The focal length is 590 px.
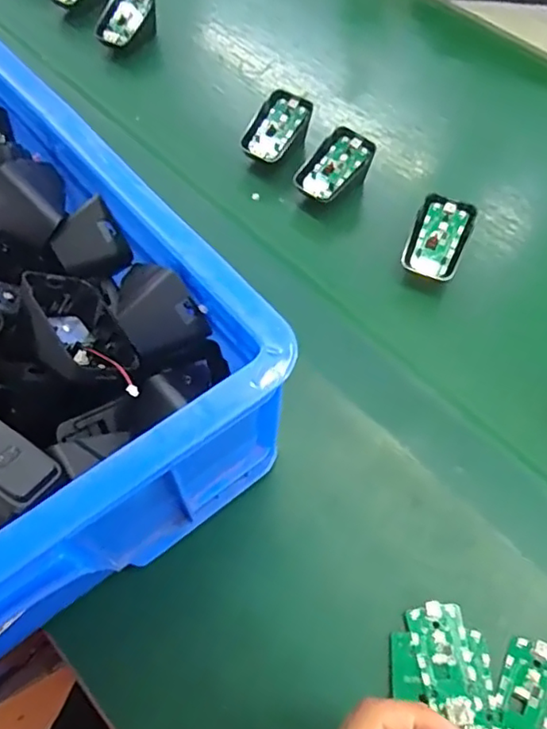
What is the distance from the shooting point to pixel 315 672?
35.5cm

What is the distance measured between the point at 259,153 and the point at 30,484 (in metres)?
0.387

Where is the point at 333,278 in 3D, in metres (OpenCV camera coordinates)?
(0.049, -0.070, 0.491)

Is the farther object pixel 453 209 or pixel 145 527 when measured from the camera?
pixel 453 209

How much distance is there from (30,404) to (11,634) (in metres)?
0.138

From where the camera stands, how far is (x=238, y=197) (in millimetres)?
536

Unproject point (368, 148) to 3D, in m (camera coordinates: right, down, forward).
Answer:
(0.082, -0.187, 0.521)

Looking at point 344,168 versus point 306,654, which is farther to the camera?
point 344,168

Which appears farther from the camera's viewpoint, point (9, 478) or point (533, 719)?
point (533, 719)

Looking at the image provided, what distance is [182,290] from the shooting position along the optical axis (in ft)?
1.045

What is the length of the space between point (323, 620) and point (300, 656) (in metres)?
0.025

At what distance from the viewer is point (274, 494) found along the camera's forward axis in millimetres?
387

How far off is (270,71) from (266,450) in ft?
1.455

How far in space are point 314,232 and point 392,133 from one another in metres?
0.146

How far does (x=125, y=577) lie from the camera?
36.4 centimetres

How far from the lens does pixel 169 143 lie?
577mm

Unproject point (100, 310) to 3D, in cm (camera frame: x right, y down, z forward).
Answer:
(-9.7, -3.0, 33.3)

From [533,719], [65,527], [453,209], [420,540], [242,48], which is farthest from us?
[242,48]

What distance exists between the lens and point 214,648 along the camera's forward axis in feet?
1.182

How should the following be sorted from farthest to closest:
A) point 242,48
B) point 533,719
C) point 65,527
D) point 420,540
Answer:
point 242,48
point 420,540
point 533,719
point 65,527

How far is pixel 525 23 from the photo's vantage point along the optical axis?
0.665 metres

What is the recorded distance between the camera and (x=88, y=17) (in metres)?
0.676

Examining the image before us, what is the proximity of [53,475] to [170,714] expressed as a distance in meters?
0.173
